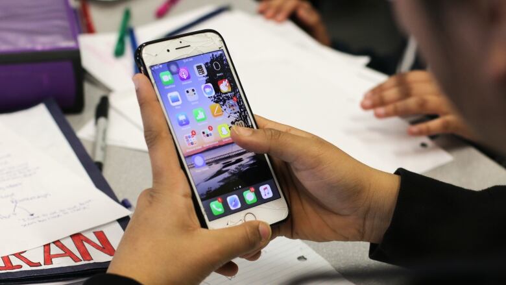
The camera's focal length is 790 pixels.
To grasp the green marker at x=122, y=34, what opening width is needed (cm)? No need to be exact. Just the number.
1
the black pen at x=101, y=130 or the green marker at x=122, y=34 nearer to camera
black pen
